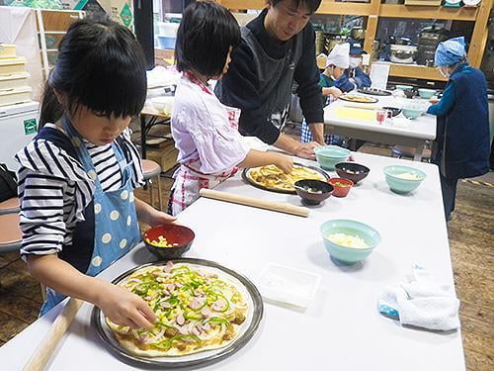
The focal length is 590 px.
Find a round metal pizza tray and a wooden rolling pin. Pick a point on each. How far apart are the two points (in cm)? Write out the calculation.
Round metal pizza tray: pixel (276, 189), depth ≈ 198.1 cm
Wooden rolling pin: pixel (255, 202), depth ≈ 184.0 cm
Offset across the image ≈ 8.2 cm
Depth offset = 198.1 - 184.0 = 14.1 cm
Distance = √(offset across the image² + depth offset²) = √(8.2² + 14.1²) = 16.3 cm
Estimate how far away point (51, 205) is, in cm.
138.1
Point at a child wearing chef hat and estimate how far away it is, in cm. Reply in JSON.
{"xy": [330, 86], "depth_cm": 424.6}
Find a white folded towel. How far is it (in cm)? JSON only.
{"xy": [421, 303], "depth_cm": 139.1}
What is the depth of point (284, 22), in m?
2.166
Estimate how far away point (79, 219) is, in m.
1.482
